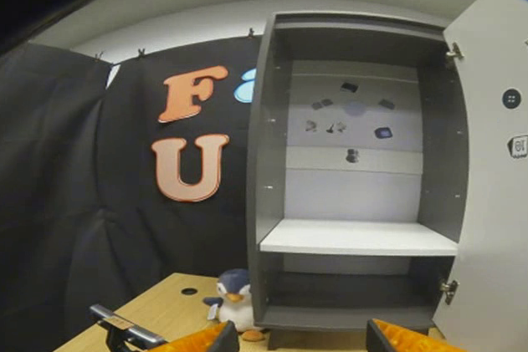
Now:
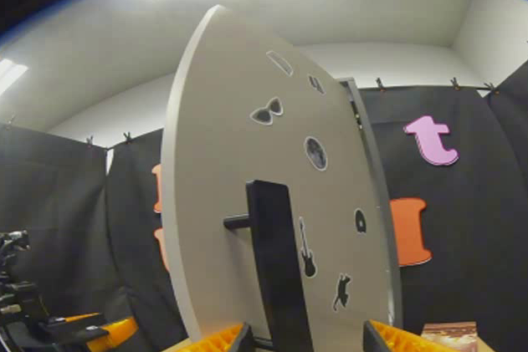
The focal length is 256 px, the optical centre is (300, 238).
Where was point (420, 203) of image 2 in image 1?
hidden
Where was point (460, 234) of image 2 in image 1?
hidden
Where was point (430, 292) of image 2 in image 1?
hidden
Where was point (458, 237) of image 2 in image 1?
hidden
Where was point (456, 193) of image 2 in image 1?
hidden
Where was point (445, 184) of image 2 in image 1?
hidden
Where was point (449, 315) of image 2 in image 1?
hidden
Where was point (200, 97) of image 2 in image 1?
out of view
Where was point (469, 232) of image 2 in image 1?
hidden
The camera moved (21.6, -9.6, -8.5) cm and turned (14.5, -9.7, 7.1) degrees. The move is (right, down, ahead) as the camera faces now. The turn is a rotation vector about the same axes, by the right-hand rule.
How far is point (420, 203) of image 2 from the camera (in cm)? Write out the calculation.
Match in image 1: hidden, so can't triangulate
Estimated depth ≈ 86.1 cm
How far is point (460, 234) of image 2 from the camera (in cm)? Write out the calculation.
Match in image 1: hidden, so can't triangulate
Estimated depth ≈ 82.1 cm
